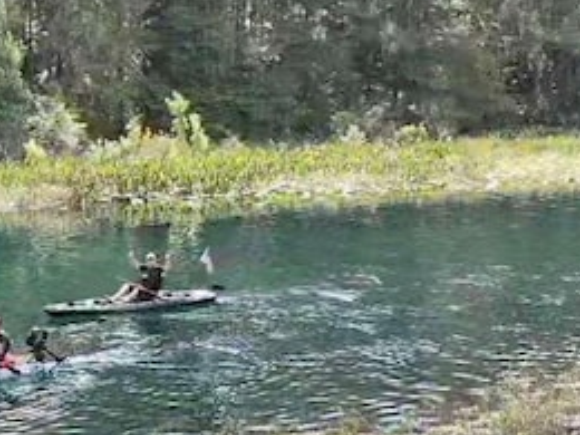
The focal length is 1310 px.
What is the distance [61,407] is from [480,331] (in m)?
8.52

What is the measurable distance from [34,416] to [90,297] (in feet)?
29.7

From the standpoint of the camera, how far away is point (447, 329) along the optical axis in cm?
2444

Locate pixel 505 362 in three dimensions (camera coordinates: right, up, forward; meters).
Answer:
(3.45, -2.35, 21.61)

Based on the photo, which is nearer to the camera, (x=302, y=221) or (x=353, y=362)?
(x=353, y=362)

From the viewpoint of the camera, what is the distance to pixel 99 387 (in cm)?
2031

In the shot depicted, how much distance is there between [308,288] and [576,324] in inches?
244

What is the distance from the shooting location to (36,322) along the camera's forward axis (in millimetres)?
25056

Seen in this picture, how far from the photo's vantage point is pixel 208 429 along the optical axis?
702 inches

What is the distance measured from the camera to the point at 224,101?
63.7 m

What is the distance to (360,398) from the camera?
19303 mm

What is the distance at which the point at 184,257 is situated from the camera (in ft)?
109

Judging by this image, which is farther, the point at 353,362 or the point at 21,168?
the point at 21,168

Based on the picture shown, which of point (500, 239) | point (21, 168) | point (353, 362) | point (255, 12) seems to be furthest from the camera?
point (255, 12)

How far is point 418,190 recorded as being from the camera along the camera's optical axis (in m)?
48.6

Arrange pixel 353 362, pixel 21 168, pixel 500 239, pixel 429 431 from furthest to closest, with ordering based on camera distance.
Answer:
pixel 21 168 → pixel 500 239 → pixel 353 362 → pixel 429 431

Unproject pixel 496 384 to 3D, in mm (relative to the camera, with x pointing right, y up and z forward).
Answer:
(3066, -2507, 20003)

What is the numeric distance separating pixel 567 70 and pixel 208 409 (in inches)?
2263

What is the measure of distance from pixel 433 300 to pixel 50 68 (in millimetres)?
36893

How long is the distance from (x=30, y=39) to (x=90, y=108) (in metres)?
4.50

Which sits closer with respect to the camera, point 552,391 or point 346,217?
point 552,391

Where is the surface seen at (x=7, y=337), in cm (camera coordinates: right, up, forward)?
(-476, -203, 2181)

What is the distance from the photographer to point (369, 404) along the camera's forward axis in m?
18.9
